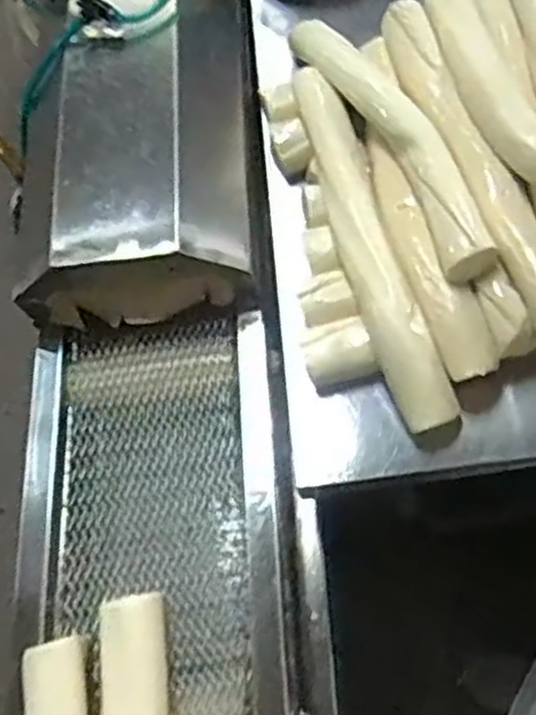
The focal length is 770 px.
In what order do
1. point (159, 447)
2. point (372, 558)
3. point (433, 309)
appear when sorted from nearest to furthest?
point (433, 309)
point (159, 447)
point (372, 558)

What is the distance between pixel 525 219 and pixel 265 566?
34.9 cm

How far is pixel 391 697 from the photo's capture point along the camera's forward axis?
1305mm

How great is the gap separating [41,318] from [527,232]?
431 millimetres

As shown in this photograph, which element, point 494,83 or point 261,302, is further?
point 261,302

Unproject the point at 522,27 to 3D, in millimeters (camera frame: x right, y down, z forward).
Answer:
(230, -301, 653)

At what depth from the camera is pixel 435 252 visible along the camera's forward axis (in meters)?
0.614

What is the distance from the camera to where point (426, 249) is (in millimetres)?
618

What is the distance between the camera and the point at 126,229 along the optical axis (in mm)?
659

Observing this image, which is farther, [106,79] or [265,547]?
[106,79]

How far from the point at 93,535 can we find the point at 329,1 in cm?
68.9

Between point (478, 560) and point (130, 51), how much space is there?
102.0 cm

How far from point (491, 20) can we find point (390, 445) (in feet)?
1.316

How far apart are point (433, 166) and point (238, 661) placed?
42.2 cm

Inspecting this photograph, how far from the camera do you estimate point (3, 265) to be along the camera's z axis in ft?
5.718

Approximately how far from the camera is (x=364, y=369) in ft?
2.140

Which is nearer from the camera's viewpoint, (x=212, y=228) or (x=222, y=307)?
(x=212, y=228)

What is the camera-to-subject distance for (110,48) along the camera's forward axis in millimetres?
725

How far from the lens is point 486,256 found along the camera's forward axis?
587mm

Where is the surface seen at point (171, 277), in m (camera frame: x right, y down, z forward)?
(-0.082, -0.072, 0.691)

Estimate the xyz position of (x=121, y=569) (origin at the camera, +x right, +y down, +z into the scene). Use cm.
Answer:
(-11.4, 16.7, 65.6)

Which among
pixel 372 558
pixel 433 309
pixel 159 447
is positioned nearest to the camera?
pixel 433 309

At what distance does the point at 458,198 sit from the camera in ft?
2.006
